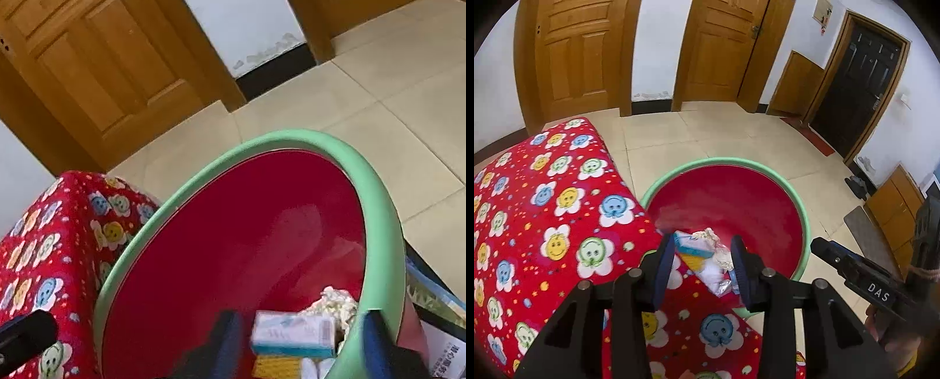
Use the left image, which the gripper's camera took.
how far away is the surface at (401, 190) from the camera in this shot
The estimated depth of the surface at (401, 190) from the camera is 83.1 centimetres.

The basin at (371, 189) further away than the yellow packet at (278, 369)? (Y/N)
N

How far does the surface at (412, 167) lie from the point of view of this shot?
The distance from the camera to the surface at (412, 167) is 86.1 centimetres.

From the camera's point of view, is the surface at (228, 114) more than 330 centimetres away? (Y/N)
N

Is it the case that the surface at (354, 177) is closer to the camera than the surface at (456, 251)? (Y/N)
Y

